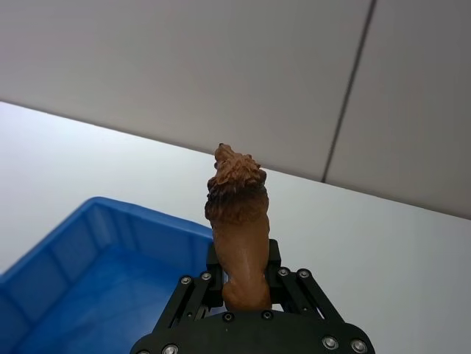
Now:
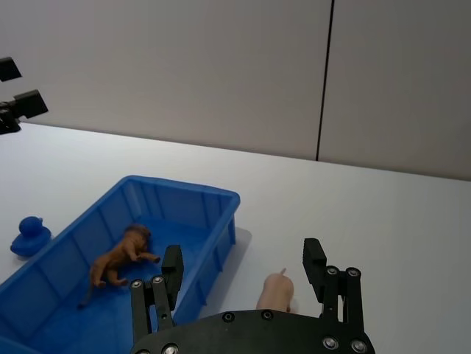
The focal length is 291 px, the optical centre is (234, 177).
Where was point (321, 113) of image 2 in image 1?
[338, 129]
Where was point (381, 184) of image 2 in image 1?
[399, 221]
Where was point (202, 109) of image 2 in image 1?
[194, 106]
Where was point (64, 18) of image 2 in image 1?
out of view
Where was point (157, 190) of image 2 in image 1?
[131, 220]
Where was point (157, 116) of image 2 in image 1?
[139, 108]
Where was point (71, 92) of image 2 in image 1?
[33, 65]
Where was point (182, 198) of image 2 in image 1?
[164, 235]
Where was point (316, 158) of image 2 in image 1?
[323, 179]
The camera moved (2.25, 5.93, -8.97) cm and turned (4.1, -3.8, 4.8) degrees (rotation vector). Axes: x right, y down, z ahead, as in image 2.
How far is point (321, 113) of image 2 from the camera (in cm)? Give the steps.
In image 1: (338, 129)
Lens distortion: small
Without the rotation = (338, 129) rotated by (-4.1, 3.8, -4.8) degrees = (355, 140)
Disparity in x = 355 − 321 = 34 px
Pixels from centre = 355 − 234 = 121 px
Depth = (focal length × move right − pixels from centre × move ahead) ÷ disparity = (291 × 2.25 − 121 × (-8.97)) ÷ 34 = (654.75 − (-1085.37)) ÷ 34 = 1740.12 ÷ 34 = 51.2 cm
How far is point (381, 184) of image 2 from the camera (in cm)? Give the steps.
In image 1: (399, 221)
Lens distortion: small
Without the rotation = (399, 221) rotated by (-4.1, 3.8, -4.8) degrees = (432, 229)
Disparity in x = 432 − 381 = 51 px
Pixels from centre = 432 − 234 = 198 px
Depth = (focal length × move right − pixels from centre × move ahead) ÷ disparity = (291 × 2.25 − 198 × (-8.97)) ÷ 51 = (654.75 − (-1776.06)) ÷ 51 = 2430.81 ÷ 51 = 47.7 cm
